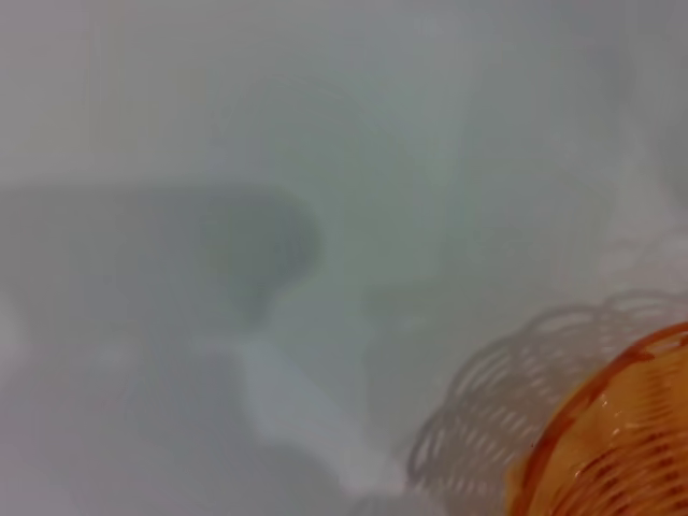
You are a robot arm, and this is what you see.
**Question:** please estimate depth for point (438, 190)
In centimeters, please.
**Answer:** 23.4 centimetres.

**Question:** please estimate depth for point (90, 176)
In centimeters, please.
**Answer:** 21.5 centimetres.

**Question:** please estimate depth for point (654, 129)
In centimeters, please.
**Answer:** 25.2 centimetres.

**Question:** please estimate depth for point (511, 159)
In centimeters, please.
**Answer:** 24.1 centimetres.

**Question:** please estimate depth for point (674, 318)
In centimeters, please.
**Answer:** 24.4 centimetres.

